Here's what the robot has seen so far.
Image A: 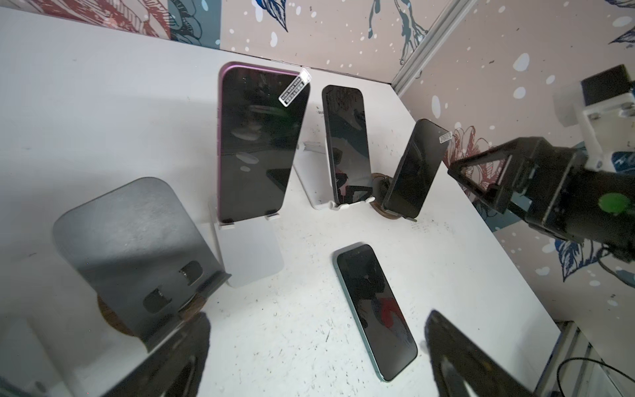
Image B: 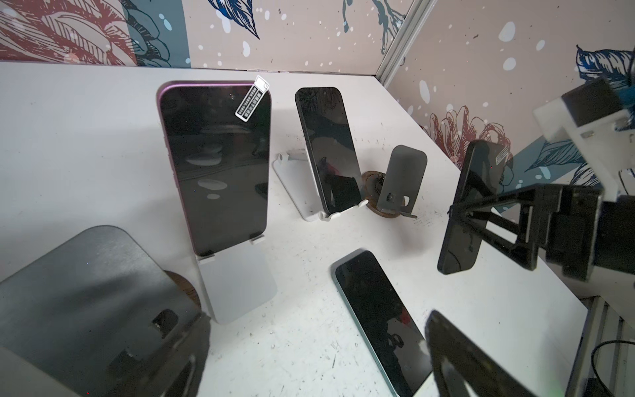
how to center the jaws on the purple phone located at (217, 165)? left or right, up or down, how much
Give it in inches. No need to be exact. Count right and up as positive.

(-3, +1)

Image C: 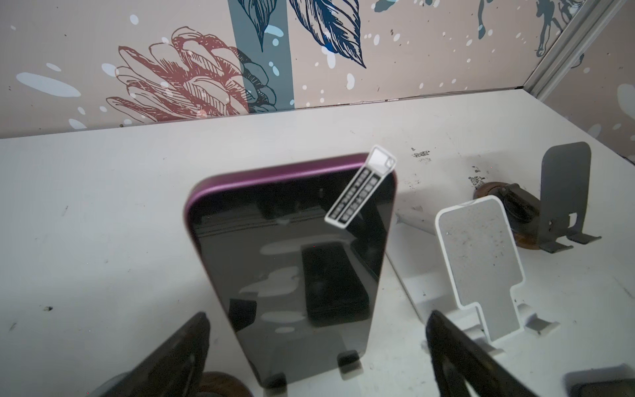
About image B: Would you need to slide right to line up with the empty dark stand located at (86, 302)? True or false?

False.

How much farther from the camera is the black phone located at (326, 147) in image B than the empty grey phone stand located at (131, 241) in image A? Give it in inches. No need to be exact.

5

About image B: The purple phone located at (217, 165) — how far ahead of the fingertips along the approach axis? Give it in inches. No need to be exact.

4

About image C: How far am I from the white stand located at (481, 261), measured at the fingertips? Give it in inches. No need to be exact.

6

